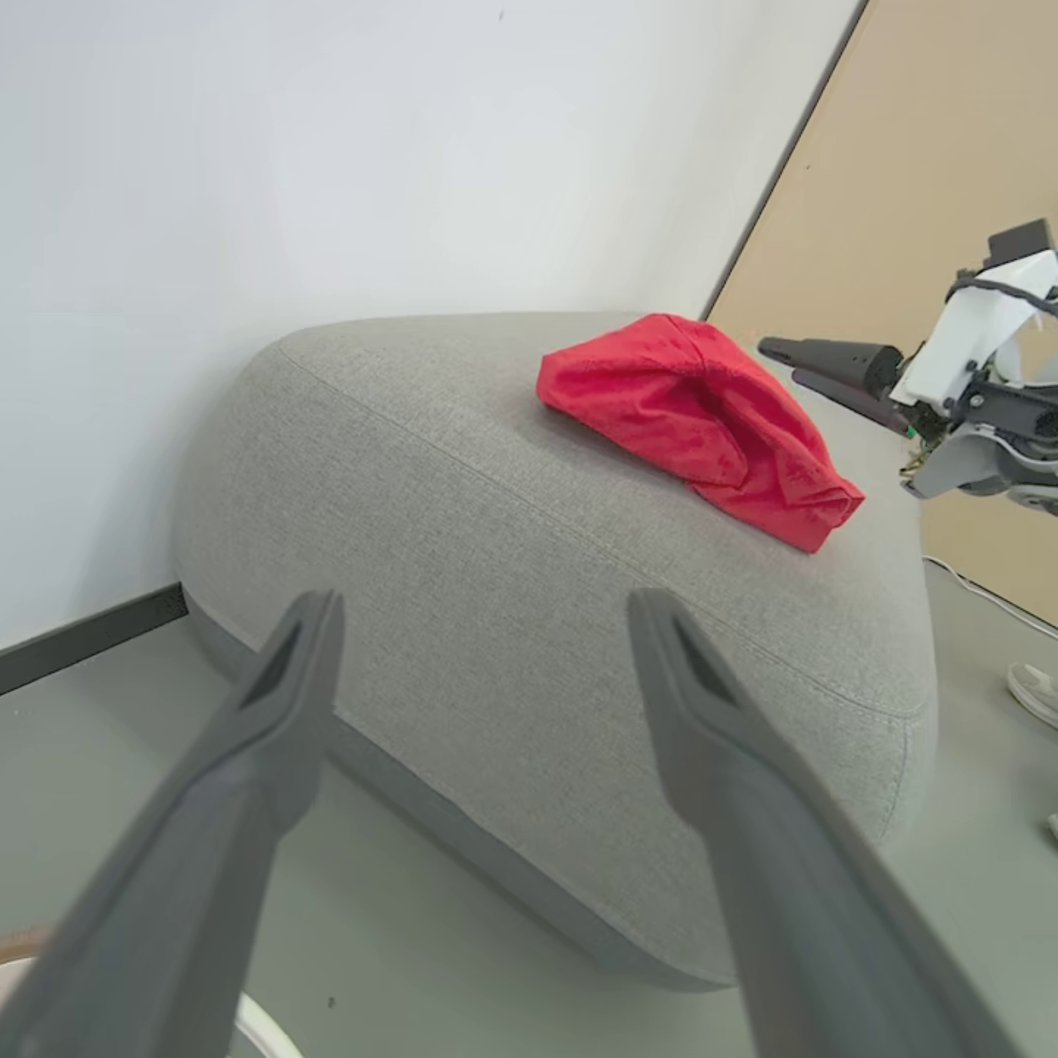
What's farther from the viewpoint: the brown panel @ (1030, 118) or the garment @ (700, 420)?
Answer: the brown panel
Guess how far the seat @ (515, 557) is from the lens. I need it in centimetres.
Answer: 43.8 cm
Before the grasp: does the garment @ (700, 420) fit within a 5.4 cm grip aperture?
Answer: no
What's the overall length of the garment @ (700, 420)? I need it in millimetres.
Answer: 203 mm
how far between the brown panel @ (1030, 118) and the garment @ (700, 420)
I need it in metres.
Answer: 1.511 m
